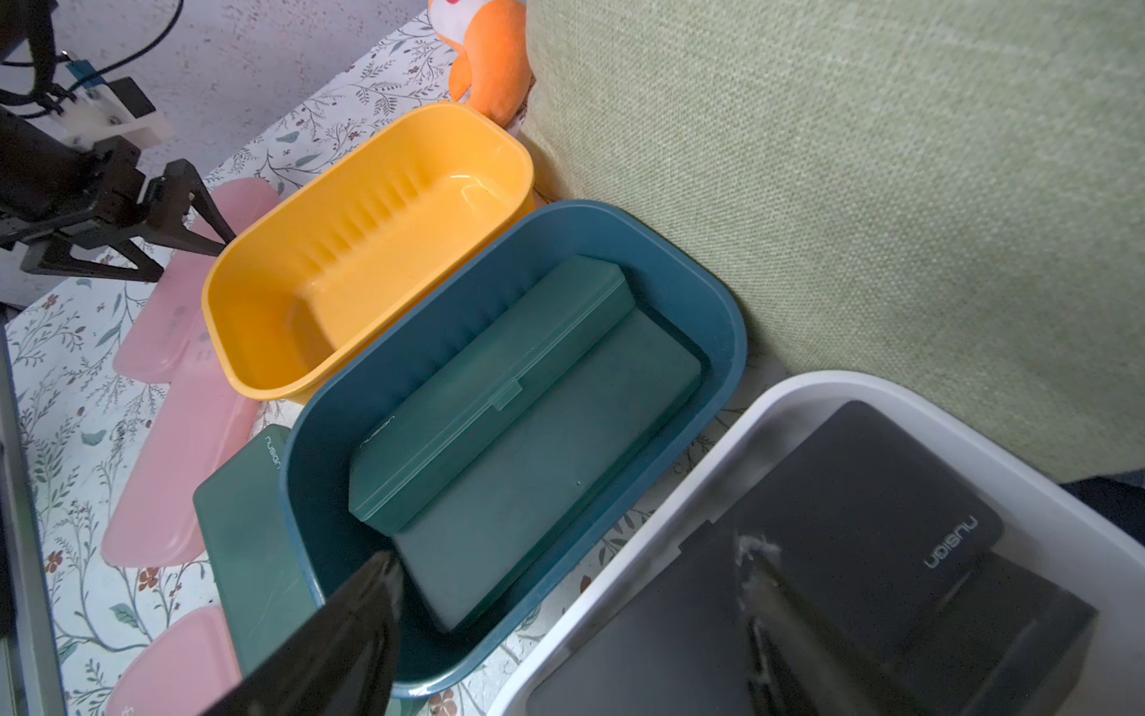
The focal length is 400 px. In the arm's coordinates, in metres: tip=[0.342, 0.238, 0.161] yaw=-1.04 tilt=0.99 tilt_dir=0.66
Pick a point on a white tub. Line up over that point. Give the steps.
White tub: pixel (619, 576)
Going straight down, the gripper lands at: (606, 585)
Error right in the picture: about 0.005 m
Error up in the picture: about 0.003 m
Picture right, in the arm's axes = (cos(yaw), sin(yaw)) = (cos(-1.04), sin(-1.04)) = (0.506, -0.862)
Picture up, in the arm's axes = (-sin(yaw), cos(yaw)) = (0.862, 0.506)
Move = error right * picture right + error up * picture up = 0.005 * (0.506, -0.862) + 0.003 * (0.862, 0.506) = (0.005, -0.003) m
Target = tip + move = (0.342, 0.238) + (0.005, -0.003) = (0.347, 0.235) m
Length of the move = sqrt(0.005^2 + (-0.003)^2) = 0.006 m
Lined up already (within 0.02 m)? 0.006 < 0.02, so yes
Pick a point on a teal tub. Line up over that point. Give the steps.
Teal tub: pixel (709, 284)
Going straight down, the gripper lands at: (606, 585)
Error right in the picture: about 0.061 m
Error up in the picture: about 0.131 m
Picture right, in the arm's axes = (cos(yaw), sin(yaw)) = (cos(-1.04), sin(-1.04)) = (0.506, -0.862)
Picture up, in the arm's axes = (-sin(yaw), cos(yaw)) = (0.862, 0.506)
Move = error right * picture right + error up * picture up = 0.061 * (0.506, -0.862) + 0.131 * (0.862, 0.506) = (0.144, 0.014) m
Target = tip + move = (0.342, 0.238) + (0.144, 0.014) = (0.486, 0.252) m
Length of the move = sqrt(0.144^2 + 0.014^2) = 0.145 m
Lined up already (within 0.02 m)? 0.145 >= 0.02, so no
